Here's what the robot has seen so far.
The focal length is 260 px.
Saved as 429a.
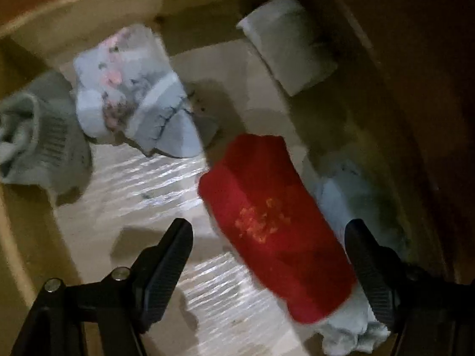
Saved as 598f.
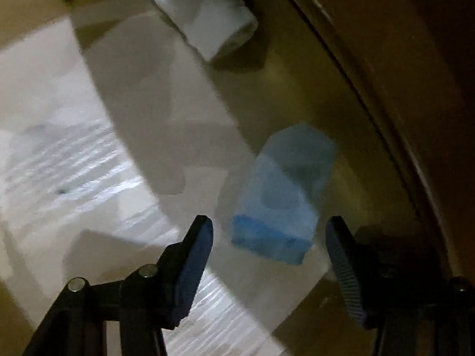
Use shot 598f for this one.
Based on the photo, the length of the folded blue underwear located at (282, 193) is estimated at 9.8 cm.
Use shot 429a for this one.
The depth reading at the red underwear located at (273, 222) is 17.0 cm.
